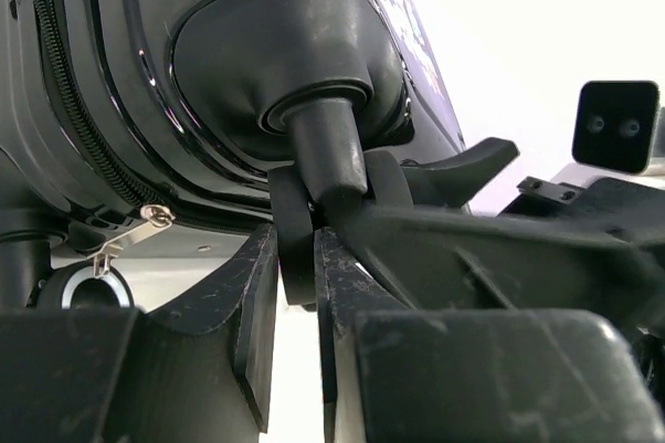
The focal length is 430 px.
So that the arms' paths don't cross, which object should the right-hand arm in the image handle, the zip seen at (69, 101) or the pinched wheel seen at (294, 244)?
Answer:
the pinched wheel
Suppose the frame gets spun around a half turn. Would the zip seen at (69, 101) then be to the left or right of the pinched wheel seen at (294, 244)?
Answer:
right
